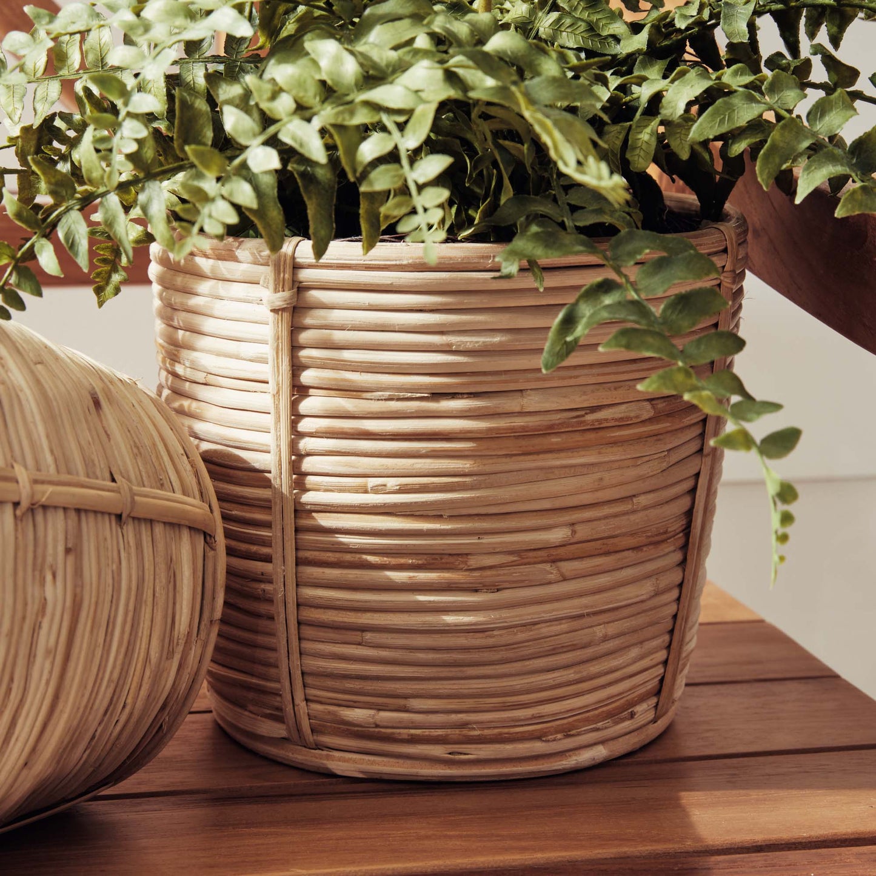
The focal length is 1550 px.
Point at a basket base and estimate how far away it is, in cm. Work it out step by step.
Position in the image: (442, 770)
Edges: (234, 738), (662, 732)
Apparent size = sqrt((662 - 234)^2 + (738 - 732)^2) = 428 px
Real size ≈ 22.4 cm
Depth = focal length * real size / apparent size = 1550 * 22.4 / 428 = 81.1 cm
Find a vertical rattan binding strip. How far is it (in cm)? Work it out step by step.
Position in the image: (287, 493)
Edges: (283, 244), (293, 742)
Apparent size = sqrt((293 - 283)^2 + (742 - 244)^2) = 498 px
Real size ≈ 24.9 cm
Depth = focal length * real size / apparent size = 1550 * 24.9 / 498 = 77.5 cm
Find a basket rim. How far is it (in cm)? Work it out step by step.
Position in the image: (450, 250)
Edges: (156, 245), (747, 228)
Apparent size = sqrt((747 - 156)^2 + (245 - 228)^2) = 591 px
Real size ≈ 28.4 cm
Depth = focal length * real size / apparent size = 1550 * 28.4 / 591 = 74.5 cm
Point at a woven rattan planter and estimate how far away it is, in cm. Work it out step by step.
Position in the image: (436, 507)
Edges: (217, 244), (638, 744)
Apparent size = sqrt((638 - 217)^2 + (744 - 244)^2) = 654 px
Real size ≈ 32.8 cm
Depth = focal length * real size / apparent size = 1550 * 32.8 / 654 = 77.7 cm
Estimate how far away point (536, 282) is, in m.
0.726
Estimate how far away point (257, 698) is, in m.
0.825
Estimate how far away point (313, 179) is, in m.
0.694
